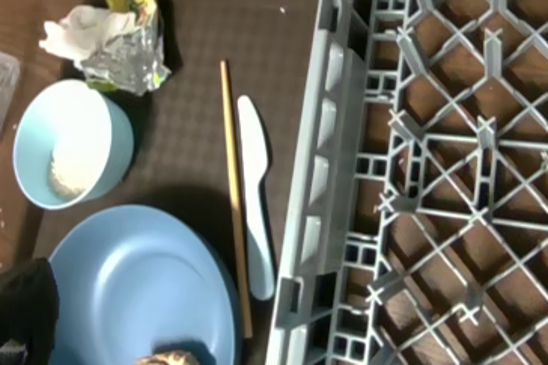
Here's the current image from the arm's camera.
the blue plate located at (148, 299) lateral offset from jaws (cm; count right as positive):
-14.4
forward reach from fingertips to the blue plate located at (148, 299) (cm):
25.4
